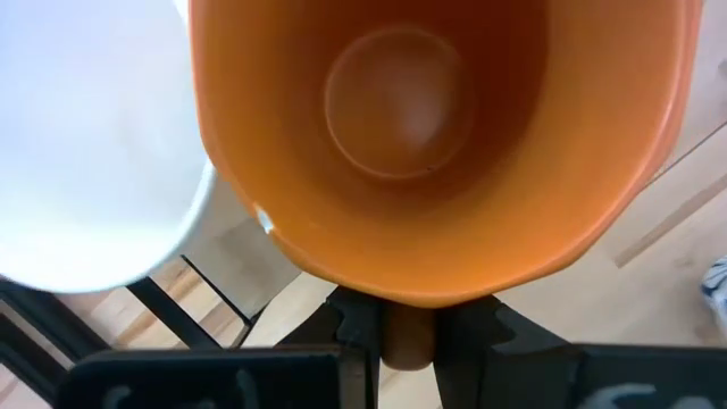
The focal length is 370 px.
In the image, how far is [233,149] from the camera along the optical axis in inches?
2.93

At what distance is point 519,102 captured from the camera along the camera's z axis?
4.45 inches

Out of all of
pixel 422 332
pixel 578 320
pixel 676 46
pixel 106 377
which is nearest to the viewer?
pixel 106 377

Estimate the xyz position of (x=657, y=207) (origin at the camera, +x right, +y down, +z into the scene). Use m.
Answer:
(0.248, 0.000, 0.311)

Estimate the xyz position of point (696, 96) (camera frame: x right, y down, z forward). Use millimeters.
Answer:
(266, -90, 293)

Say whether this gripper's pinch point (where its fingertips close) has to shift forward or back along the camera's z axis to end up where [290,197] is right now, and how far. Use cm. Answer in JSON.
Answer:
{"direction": "back", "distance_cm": 2.1}

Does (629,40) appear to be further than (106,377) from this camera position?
Yes

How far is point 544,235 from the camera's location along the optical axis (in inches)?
3.02

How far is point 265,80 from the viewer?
0.314ft

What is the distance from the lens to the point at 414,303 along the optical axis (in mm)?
71

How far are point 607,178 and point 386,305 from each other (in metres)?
0.054

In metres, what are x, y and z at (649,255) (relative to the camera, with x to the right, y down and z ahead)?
(0.247, 0.041, 0.318)

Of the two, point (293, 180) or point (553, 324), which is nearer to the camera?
point (293, 180)

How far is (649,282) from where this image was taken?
322mm

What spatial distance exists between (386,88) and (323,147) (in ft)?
0.126

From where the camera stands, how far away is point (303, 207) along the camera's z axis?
0.090 m

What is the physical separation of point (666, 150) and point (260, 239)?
0.523 feet

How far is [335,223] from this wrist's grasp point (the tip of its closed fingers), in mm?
28

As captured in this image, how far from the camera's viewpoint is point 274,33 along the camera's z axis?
9.4 cm

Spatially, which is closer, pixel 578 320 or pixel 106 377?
pixel 106 377

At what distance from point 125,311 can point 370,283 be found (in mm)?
381

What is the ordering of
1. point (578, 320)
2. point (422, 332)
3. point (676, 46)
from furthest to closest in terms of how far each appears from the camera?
point (578, 320) → point (422, 332) → point (676, 46)

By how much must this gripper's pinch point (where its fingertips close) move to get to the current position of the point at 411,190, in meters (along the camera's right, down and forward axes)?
(0.007, -0.026, 0.032)

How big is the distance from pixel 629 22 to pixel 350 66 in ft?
0.319

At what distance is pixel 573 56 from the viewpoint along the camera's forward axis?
90 millimetres

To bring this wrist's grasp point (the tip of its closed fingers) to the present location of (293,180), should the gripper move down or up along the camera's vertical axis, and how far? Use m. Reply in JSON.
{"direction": "up", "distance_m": 0.026}

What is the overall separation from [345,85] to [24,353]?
0.425 m
